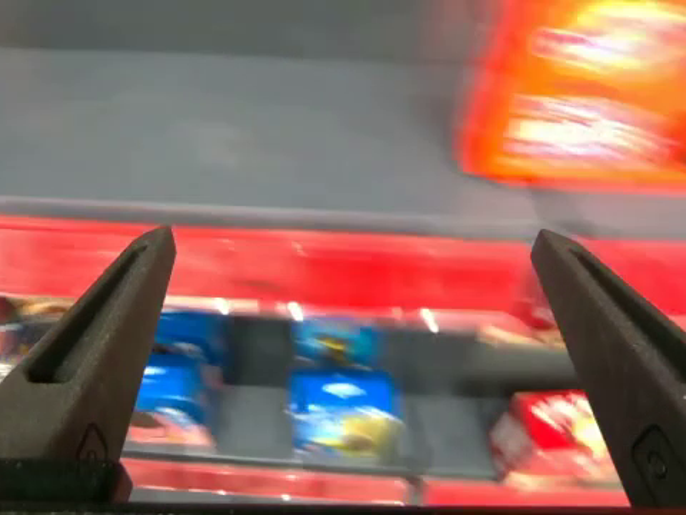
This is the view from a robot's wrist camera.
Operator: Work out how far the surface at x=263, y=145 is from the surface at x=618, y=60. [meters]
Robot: Approx. 0.152 m
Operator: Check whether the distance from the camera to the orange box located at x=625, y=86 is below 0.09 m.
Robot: No
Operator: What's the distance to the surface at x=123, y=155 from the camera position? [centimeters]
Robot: Approx. 22.7 cm
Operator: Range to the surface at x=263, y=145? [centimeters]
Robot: Approx. 23.2 cm
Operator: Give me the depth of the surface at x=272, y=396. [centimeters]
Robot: Approx. 56.2 cm
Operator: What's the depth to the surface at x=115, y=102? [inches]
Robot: Approx. 10.0 in
